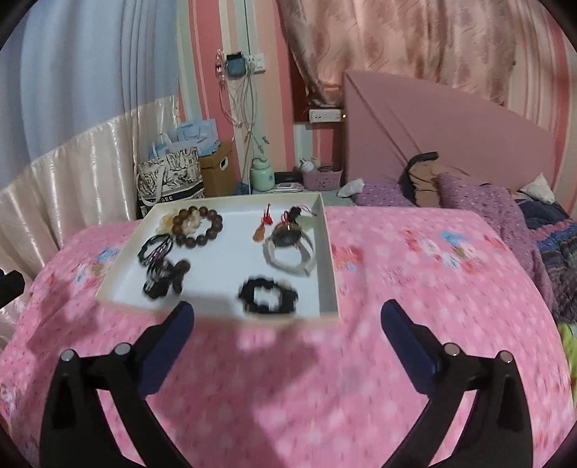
### What's the depth of the white watch at (x=291, y=251) in this frame?
[A] 6.1 inches
[B] 8.9 inches
[C] 19.0 inches
[D] 13.0 inches
[D] 13.0 inches

### 8 inches — is the red tassel charm at (x=265, y=223) closer than that to the camera?
[A] Yes
[B] No
[B] No

### From where the camera stands, is the purple basket at (x=323, y=179) or the printed paper bag at (x=171, y=177) closer?
[A] the purple basket
[B] the printed paper bag
[B] the printed paper bag

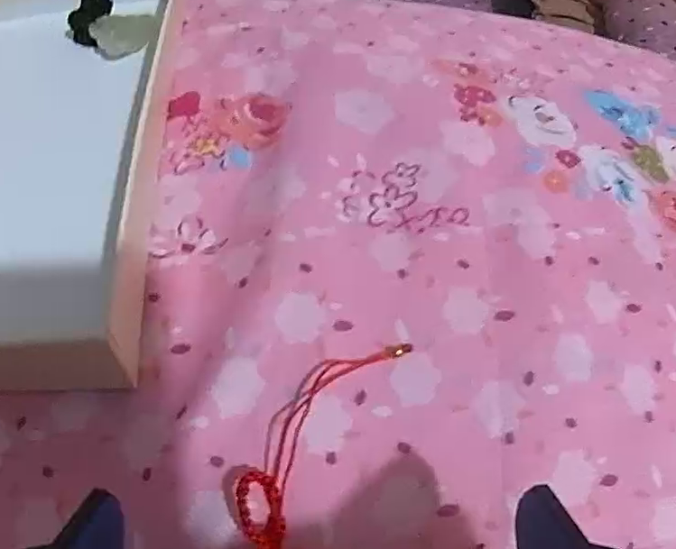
### What's the depth of the point at (x=3, y=284) in this frame?
[A] 6.7 inches
[B] 3.6 inches
[C] 1.9 inches
[D] 1.0 inches
[A] 6.7 inches

### 10 inches — is the point at (x=662, y=247) closer than that to the camera?
[A] Yes
[B] No
[A] Yes

### From where the camera stands, is the point at (x=487, y=22) or the tray at (x=125, y=249) closer?
[A] the point at (x=487, y=22)
[B] the tray at (x=125, y=249)
[B] the tray at (x=125, y=249)

